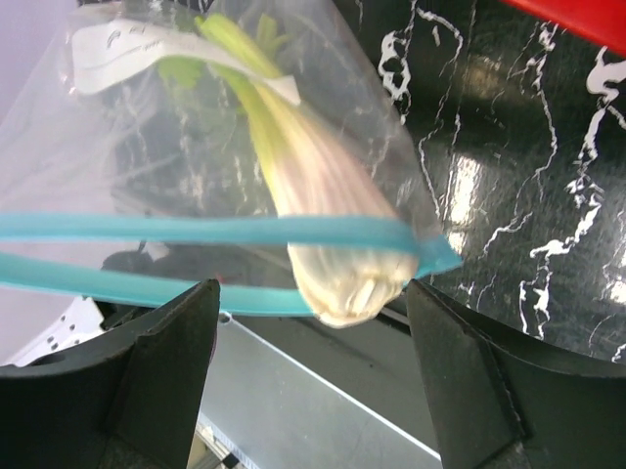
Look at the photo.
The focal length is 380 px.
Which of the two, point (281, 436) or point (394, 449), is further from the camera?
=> Point (281, 436).
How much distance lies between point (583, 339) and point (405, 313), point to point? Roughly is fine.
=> 0.13 meters.
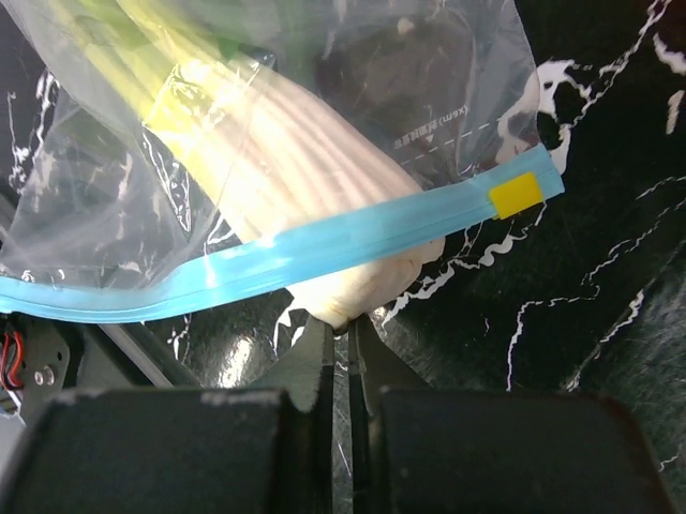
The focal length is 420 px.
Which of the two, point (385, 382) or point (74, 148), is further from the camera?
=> Point (74, 148).
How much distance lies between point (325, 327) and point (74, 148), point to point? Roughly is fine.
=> 0.24 meters.
